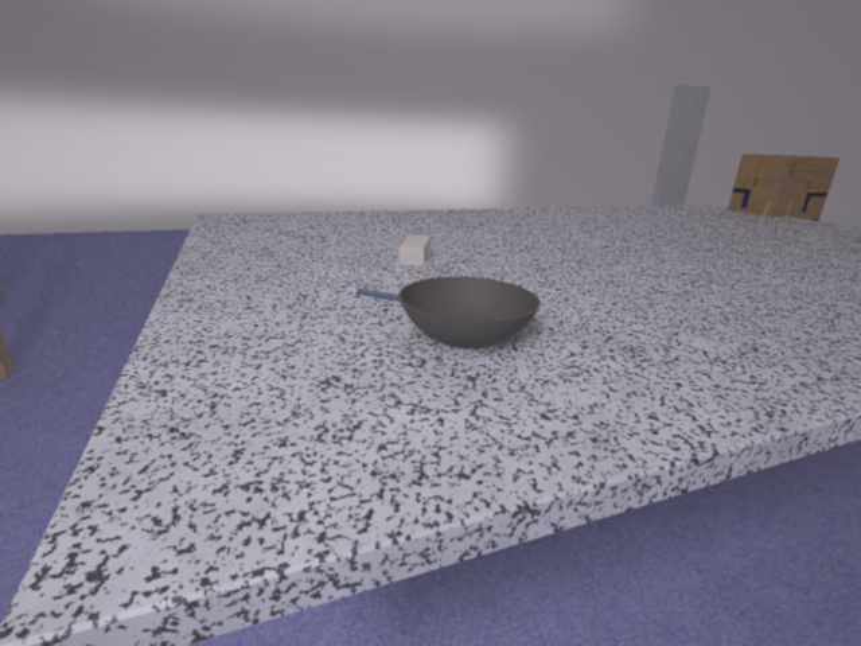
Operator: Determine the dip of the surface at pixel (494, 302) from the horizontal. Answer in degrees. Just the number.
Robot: 54
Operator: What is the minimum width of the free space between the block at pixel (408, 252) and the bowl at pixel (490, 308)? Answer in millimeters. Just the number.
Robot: 214
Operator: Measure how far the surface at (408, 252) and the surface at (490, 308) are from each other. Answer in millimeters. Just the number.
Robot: 261
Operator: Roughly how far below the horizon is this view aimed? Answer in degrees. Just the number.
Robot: 21
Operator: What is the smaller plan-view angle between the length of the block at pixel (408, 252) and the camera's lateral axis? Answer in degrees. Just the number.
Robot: 84
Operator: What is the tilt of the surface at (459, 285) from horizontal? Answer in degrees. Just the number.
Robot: 65
